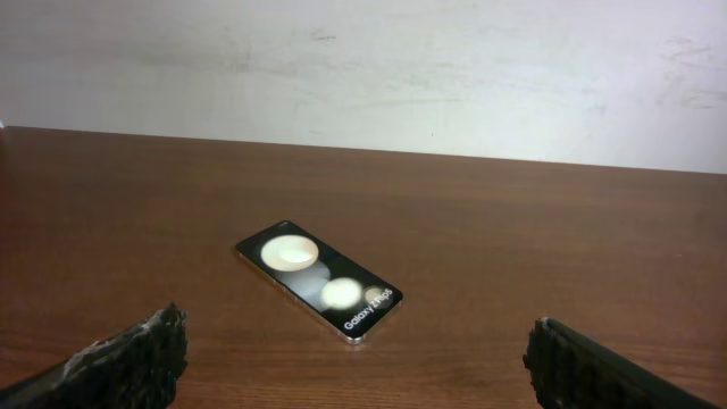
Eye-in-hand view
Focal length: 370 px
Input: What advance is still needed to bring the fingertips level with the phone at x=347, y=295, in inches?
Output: 7 in
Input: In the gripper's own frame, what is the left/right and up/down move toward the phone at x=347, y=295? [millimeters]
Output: left 15 mm / down 146 mm
